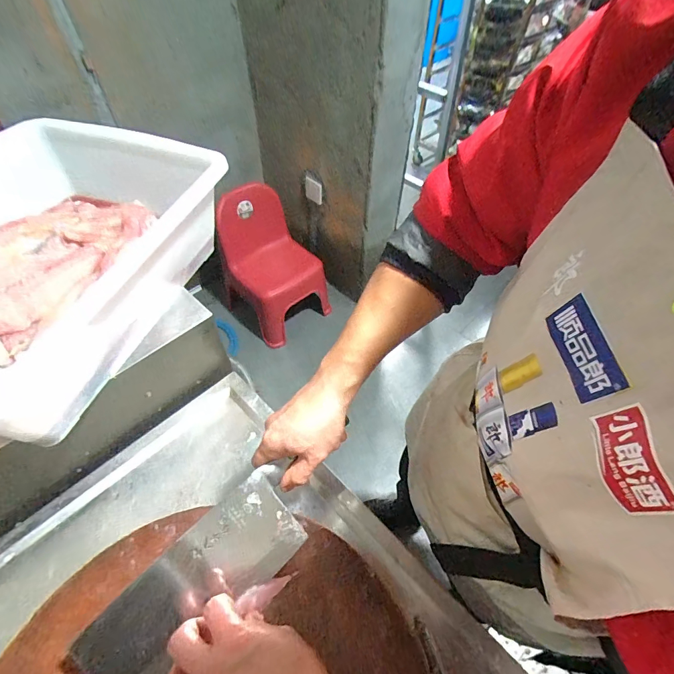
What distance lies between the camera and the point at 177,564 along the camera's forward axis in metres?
0.357

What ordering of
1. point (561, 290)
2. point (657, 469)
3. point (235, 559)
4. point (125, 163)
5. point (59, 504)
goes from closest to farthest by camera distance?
point (657, 469), point (561, 290), point (235, 559), point (59, 504), point (125, 163)

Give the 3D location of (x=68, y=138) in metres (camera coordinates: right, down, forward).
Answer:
(-0.427, -0.316, 0.600)

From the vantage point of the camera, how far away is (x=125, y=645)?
333 millimetres

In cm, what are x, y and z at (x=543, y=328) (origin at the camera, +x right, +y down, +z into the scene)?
(13.2, -0.5, 24.0)

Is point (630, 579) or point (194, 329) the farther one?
point (194, 329)

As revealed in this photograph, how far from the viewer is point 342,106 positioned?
114.9 centimetres

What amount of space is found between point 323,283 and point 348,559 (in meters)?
1.387

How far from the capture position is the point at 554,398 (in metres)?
0.233

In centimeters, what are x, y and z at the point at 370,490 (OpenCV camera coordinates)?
(12.0, 54.2, 133.6)

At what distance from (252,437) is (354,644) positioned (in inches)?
11.43

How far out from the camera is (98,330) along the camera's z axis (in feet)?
1.398

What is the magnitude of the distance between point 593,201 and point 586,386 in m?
0.109

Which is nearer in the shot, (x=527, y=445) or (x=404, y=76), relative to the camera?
(x=527, y=445)

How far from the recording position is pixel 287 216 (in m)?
1.621

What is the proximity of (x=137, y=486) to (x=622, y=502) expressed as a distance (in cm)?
54.5

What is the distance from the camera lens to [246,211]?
160.4 cm

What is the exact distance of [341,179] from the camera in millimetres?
1358

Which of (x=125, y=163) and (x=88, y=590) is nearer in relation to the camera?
(x=88, y=590)

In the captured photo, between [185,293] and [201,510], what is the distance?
30.6cm

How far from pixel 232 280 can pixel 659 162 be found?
66.32 inches

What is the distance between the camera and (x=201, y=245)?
582 millimetres

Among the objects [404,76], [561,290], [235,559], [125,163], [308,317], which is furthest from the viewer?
[308,317]
